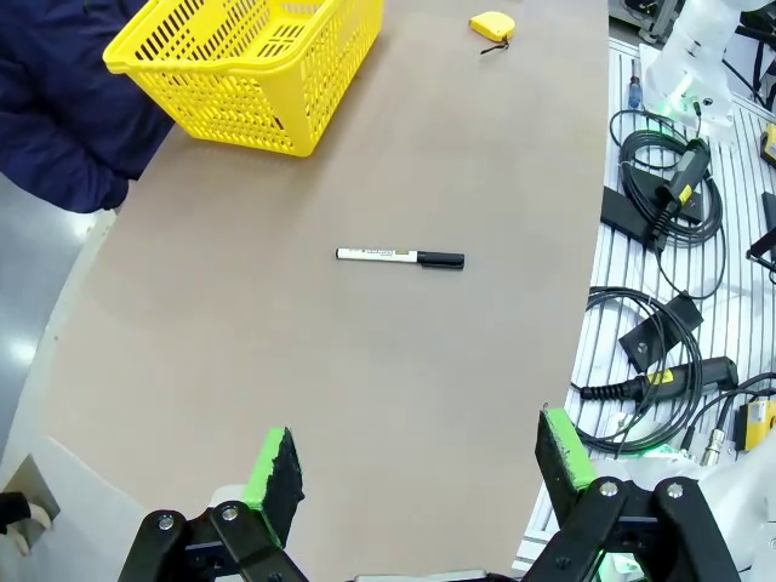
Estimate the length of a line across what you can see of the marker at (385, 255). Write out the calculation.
True size ≈ 13.6 cm
Edges: (336, 252), (463, 262)
Size in the image = √((463 - 336)² + (262 - 252)²) = 127 px
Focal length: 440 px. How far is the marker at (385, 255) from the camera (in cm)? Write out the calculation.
Depth = focal length × true size / size in the image = 440 × 13.6 / 127 = 47.1 cm
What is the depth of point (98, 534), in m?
1.159
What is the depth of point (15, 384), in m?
1.377
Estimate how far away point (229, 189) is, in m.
0.515
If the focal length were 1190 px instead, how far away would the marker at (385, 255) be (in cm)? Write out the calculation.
Depth = focal length × true size / size in the image = 1190 × 13.6 / 127 = 127.4 cm
